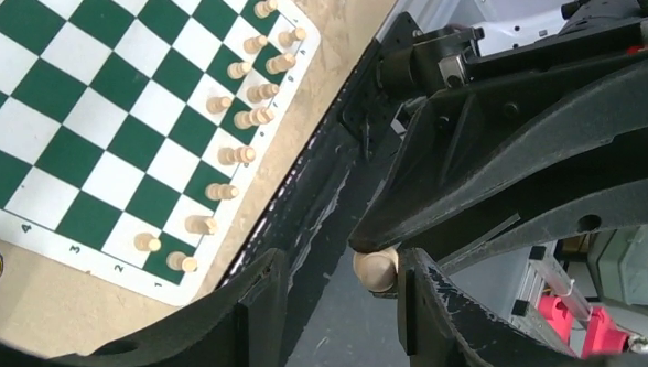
**Calculate the distance from pixel (518, 33) to pixel (160, 69).
a) 57.9 cm
b) 14.1 cm
c) 36.2 cm
d) 22.6 cm**
c

**Can you tell how far pixel (371, 92) is from the camera?
a) 98.8 cm
b) 35.5 cm
c) 59.2 cm**
c

**Pixel (557, 54) vs pixel (593, 262), which is nearer the lens?
a) pixel (593, 262)
b) pixel (557, 54)**
b

**Please determine how far apart pixel (348, 87) and pixel (481, 129) are.
a) 27.2 cm
b) 12.0 cm
c) 18.1 cm
d) 40.8 cm**
d

**What distance is there between pixel (557, 54) and pixel (371, 92)?
a) 65.1 cm
b) 42.5 cm**
b

**What's the depth to pixel (160, 69)?
a) 25.7 cm
b) 43.6 cm**
b

